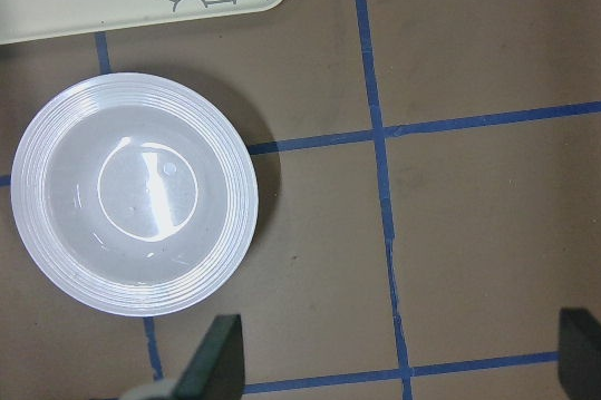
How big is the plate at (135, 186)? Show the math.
True size ≈ 22.0 cm
Edge pixels: (11, 194), (257, 194)
Apparent size = 257 - 11 = 246 px
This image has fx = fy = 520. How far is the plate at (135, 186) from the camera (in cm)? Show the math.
Depth = focal length × true size / apparent size = 520 × 22.0 / 246 = 46.5 cm
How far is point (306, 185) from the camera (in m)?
0.49
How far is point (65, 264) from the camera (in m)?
0.47
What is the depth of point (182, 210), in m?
0.49
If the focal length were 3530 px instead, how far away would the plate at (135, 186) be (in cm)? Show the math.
Depth = focal length × true size / apparent size = 3530 × 22.0 / 246 = 315.7 cm
